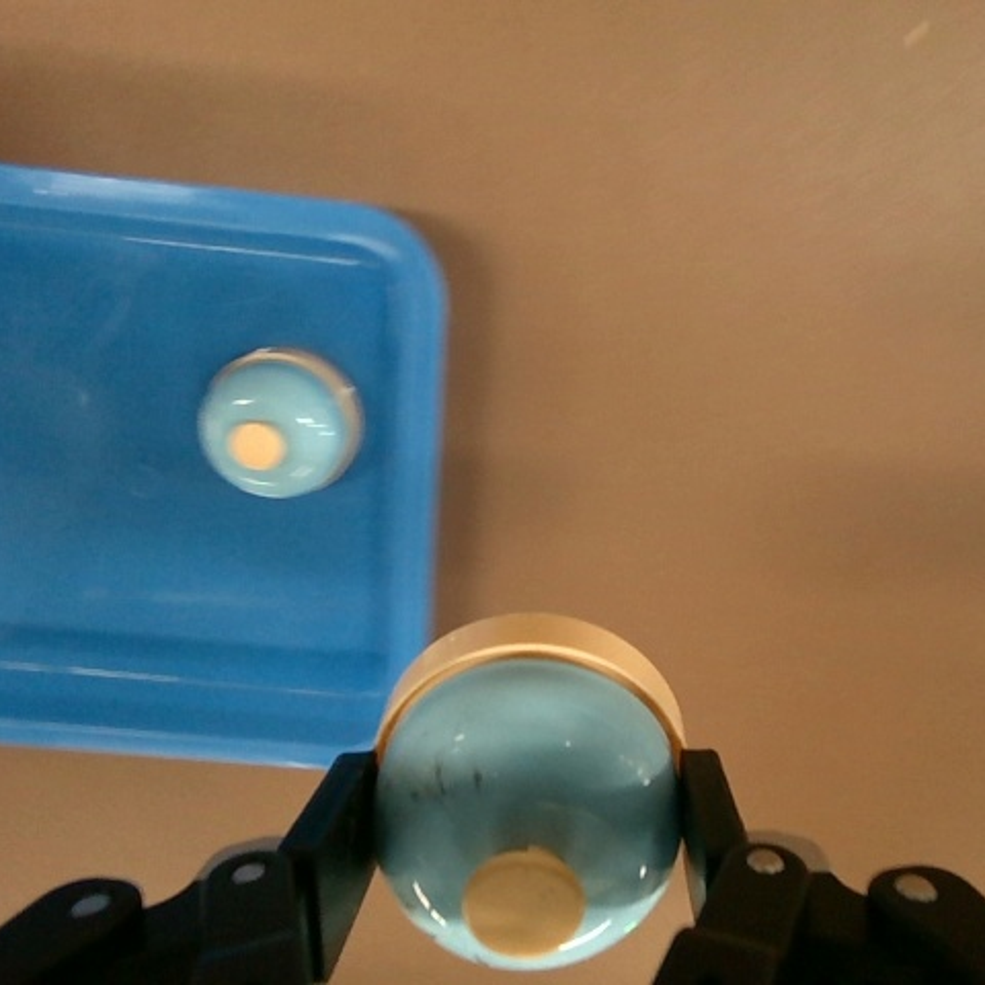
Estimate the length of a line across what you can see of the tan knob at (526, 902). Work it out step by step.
Physical span ≈ 1.9 cm
Opposite edges: (464, 902), (583, 902)
Span in pixels = 583 − 464 = 119 px
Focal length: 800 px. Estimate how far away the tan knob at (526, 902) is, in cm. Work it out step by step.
Distance = focal length × physical span ÷ span in pixels = 800 × 1.9 ÷ 119 = 12.8 cm
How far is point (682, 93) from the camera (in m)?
0.314
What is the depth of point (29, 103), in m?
0.312
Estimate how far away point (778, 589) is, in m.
0.391
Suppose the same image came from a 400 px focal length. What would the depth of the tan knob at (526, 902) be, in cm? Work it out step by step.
Distance = focal length × physical span ÷ span in pixels = 400 × 1.9 ÷ 119 = 6.4 cm
